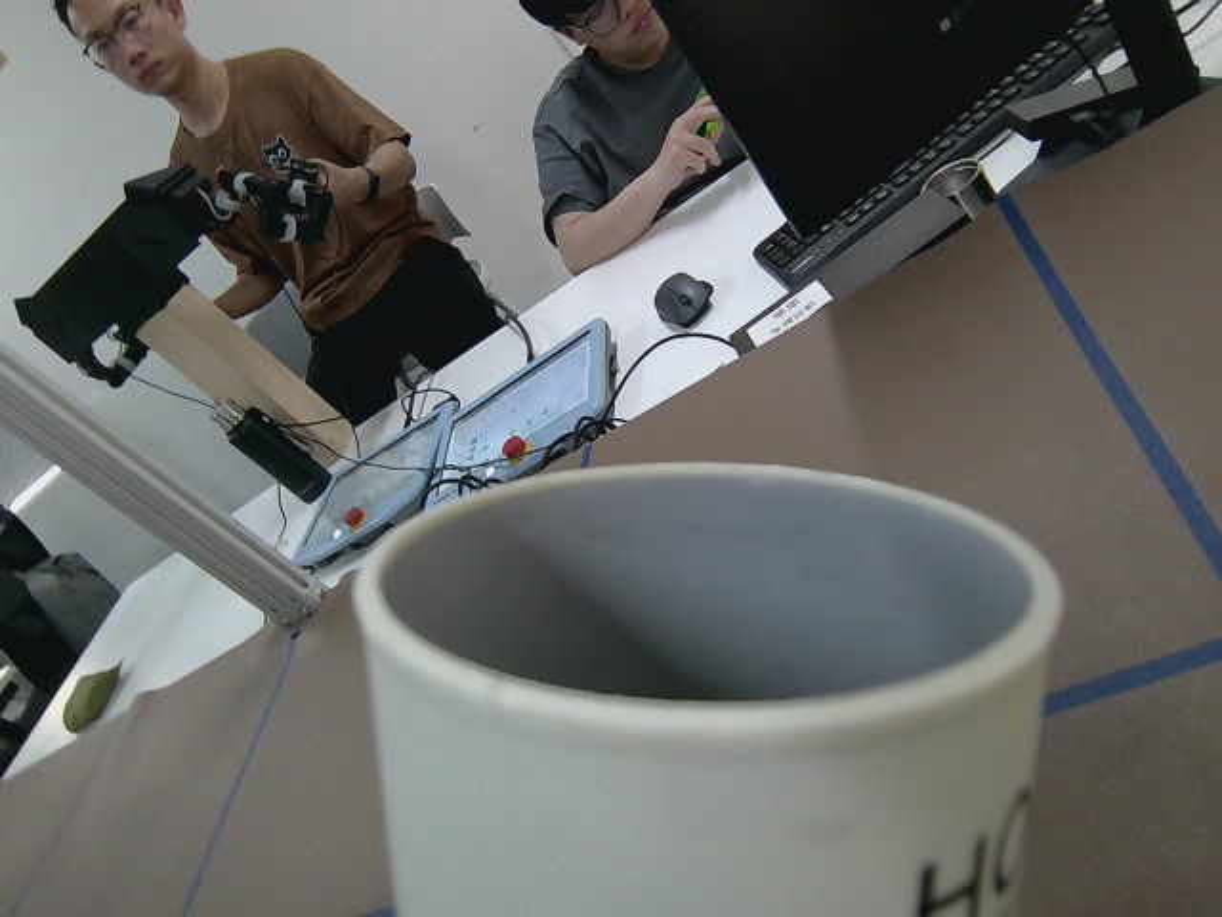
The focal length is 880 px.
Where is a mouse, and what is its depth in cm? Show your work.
Position in the image: (680, 300)
Opposite edges: (672, 326), (692, 278)
Size in the image = sqrt((692 - 672)**2 + (326 - 278)**2) = 52 px
Physical size ~ 6.3 cm
Depth = focal length * physical size / size in the image = 880 * 6.3 / 52 = 106.6 cm
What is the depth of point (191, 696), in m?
1.053
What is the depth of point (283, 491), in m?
1.775
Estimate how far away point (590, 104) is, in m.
1.495
